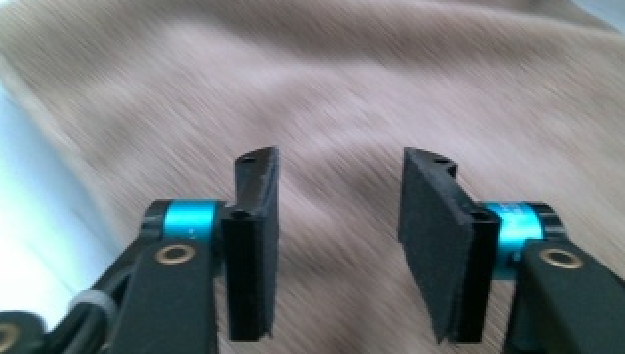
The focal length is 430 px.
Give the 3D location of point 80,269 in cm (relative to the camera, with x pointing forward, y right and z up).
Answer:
(16.1, -8.8, -3.5)

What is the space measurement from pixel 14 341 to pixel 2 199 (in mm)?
146

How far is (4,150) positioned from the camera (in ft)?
0.60

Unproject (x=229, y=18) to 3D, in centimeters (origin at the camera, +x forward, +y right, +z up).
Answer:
(19.9, -3.9, 7.4)

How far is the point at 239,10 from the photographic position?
199 millimetres

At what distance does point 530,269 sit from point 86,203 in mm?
166

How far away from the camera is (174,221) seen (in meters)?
0.08

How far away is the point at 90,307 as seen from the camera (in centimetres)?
6.3

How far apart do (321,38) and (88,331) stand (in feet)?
0.57

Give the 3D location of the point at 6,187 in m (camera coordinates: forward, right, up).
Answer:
(0.173, -0.126, -0.005)

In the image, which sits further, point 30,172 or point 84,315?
point 30,172

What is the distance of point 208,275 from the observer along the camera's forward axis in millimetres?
65

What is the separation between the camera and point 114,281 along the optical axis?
0.07m

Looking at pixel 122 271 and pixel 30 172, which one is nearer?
pixel 122 271

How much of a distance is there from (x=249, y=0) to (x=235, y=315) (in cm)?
16.2

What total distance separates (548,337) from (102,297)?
6.5cm

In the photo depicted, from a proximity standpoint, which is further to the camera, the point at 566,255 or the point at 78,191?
the point at 78,191

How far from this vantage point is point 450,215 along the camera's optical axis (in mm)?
79

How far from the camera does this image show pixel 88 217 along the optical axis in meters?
0.17

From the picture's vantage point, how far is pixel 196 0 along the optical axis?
19.5 centimetres

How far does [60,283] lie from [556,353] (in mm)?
160
